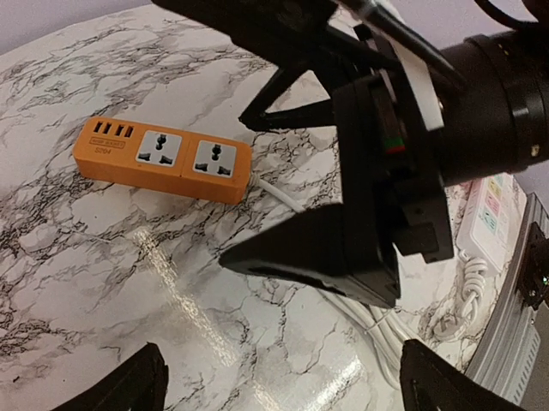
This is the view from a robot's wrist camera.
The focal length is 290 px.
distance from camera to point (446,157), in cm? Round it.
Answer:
9 cm
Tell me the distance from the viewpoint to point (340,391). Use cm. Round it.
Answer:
21 cm
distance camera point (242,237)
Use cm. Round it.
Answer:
25 cm
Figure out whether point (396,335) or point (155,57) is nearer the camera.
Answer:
point (396,335)
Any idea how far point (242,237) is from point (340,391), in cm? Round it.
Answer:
16 cm
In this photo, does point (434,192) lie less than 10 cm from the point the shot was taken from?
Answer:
yes
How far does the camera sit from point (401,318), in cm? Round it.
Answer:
26 cm
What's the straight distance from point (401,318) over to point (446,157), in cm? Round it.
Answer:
22 cm
